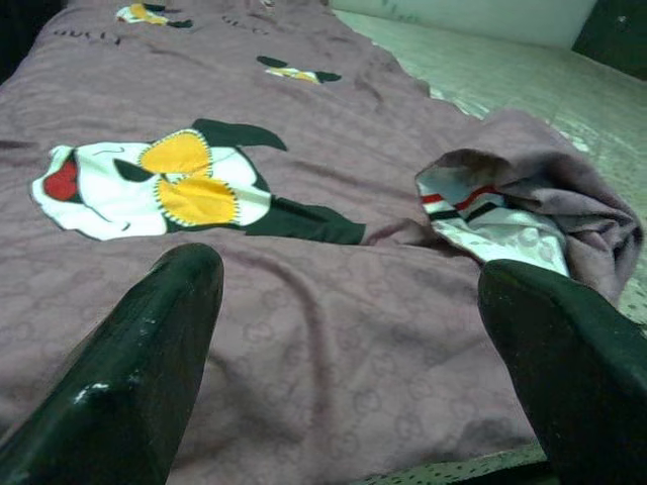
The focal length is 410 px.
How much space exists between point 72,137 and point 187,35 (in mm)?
435

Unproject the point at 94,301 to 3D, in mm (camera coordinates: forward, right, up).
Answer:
(218, -122, -32)

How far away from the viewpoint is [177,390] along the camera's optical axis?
7.3cm

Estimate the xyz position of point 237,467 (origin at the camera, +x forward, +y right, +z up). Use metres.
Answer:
(0.220, -0.047, -0.121)

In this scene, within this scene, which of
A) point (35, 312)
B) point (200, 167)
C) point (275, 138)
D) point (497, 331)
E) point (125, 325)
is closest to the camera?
point (125, 325)

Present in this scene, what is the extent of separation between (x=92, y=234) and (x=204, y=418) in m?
0.16

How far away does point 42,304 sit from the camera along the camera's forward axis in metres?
0.21

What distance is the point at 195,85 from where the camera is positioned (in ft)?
1.81

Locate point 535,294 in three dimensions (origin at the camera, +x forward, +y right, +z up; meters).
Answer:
(0.078, 0.041, -0.010)

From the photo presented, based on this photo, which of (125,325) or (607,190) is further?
(607,190)

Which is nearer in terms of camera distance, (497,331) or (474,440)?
(497,331)

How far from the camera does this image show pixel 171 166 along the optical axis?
37.6 cm

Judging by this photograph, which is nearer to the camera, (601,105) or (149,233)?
(149,233)

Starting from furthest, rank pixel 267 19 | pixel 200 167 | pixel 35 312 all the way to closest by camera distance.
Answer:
pixel 267 19 → pixel 200 167 → pixel 35 312

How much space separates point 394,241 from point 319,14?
0.98 meters

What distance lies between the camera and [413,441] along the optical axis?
21.6 centimetres

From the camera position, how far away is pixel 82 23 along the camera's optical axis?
2.236 ft

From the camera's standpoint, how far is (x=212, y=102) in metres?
0.51

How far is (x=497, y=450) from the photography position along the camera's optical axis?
226 millimetres

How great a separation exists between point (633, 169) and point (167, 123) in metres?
0.74

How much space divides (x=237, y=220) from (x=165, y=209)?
0.06 meters

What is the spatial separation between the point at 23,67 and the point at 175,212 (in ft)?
1.29

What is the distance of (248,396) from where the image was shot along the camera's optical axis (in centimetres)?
21.6
